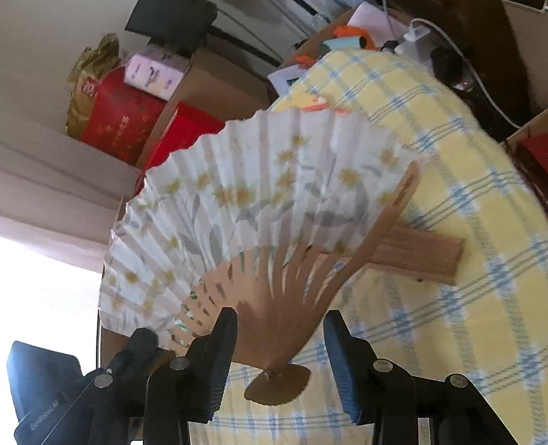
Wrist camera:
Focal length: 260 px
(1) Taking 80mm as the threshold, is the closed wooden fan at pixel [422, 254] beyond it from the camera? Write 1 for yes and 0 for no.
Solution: 1
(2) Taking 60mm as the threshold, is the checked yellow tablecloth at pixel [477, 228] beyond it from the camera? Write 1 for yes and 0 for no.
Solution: 1
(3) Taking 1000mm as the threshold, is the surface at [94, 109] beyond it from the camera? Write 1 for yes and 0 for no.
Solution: 0
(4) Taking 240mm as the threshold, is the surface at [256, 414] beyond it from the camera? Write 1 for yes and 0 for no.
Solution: 0
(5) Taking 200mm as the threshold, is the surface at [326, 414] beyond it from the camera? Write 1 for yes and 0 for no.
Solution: 0
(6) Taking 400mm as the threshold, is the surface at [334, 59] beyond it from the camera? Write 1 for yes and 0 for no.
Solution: 0
